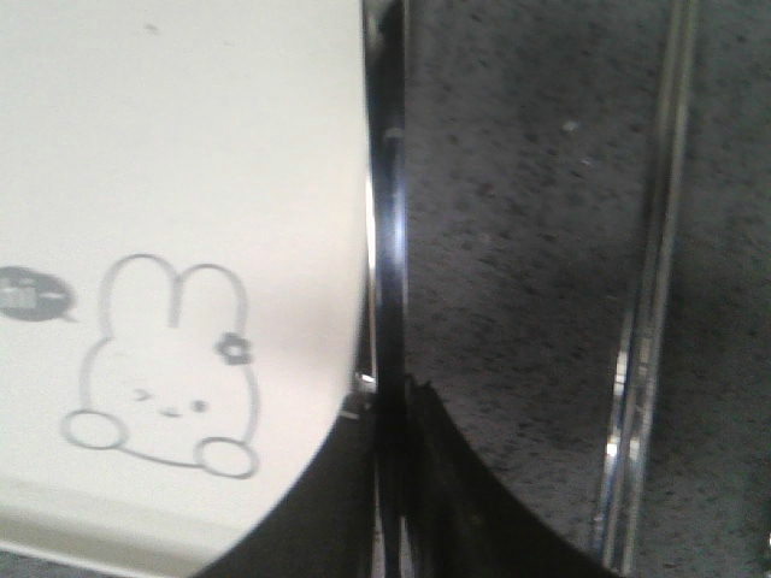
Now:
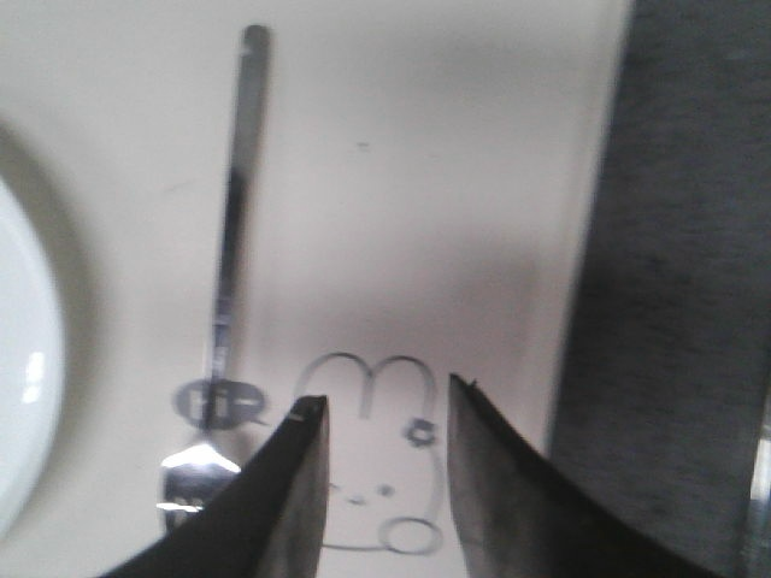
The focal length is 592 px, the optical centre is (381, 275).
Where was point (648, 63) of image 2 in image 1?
out of view
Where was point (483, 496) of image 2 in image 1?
on the gripper
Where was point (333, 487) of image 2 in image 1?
[141, 399]
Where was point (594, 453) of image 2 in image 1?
hidden
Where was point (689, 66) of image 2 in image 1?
out of view
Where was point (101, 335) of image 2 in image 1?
out of view
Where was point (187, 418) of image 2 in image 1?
out of view
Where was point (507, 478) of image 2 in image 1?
on the gripper
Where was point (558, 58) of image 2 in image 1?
out of view
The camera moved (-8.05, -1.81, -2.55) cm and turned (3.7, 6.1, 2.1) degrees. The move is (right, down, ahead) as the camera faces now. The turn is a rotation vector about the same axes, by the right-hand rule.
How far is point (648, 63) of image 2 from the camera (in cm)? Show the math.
Same point in image 1: out of view, so can't triangulate
Estimated depth ≈ 20.6 cm
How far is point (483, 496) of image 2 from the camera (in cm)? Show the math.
Same point in image 1: it moves with the camera, so can't triangulate
Estimated depth ≈ 8.8 cm
